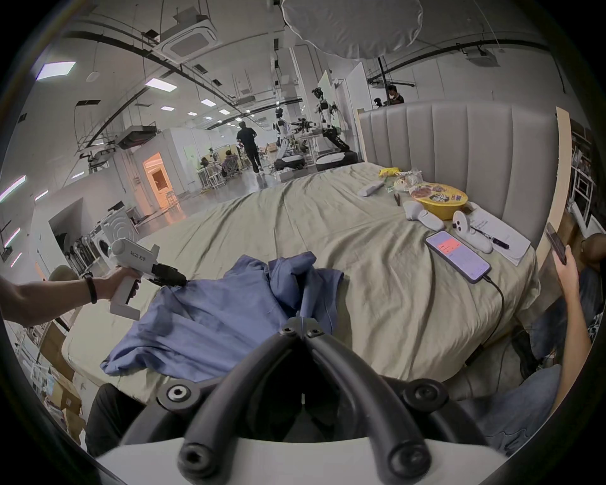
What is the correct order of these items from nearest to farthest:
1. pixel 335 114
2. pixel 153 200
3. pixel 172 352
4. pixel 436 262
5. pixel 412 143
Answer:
pixel 172 352, pixel 436 262, pixel 412 143, pixel 335 114, pixel 153 200

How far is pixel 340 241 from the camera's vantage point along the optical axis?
0.438m

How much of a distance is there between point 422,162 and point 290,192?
0.636 metres

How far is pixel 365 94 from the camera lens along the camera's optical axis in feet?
6.473

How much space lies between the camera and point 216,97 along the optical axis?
5212mm

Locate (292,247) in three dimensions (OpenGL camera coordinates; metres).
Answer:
(-0.027, -0.012, -0.468)

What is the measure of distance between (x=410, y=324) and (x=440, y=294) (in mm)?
85

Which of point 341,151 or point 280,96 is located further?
point 280,96

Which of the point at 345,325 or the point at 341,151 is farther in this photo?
the point at 341,151

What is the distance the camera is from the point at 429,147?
0.521 meters

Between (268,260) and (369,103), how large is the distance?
9.101 feet

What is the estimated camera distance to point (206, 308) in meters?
0.315

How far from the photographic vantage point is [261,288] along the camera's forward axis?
0.309m

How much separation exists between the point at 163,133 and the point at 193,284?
8.104m

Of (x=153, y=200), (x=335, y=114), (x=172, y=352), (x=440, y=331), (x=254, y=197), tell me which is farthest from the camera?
(x=153, y=200)

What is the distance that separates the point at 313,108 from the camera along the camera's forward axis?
15.623 ft

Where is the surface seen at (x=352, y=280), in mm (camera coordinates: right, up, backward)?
(94, -72, -329)

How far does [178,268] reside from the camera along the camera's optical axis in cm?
51.8

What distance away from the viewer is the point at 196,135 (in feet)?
19.283

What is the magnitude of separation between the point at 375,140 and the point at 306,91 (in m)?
5.570

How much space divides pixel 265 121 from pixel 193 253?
7.624 meters

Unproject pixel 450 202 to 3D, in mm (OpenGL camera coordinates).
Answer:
(394, 107, -367)
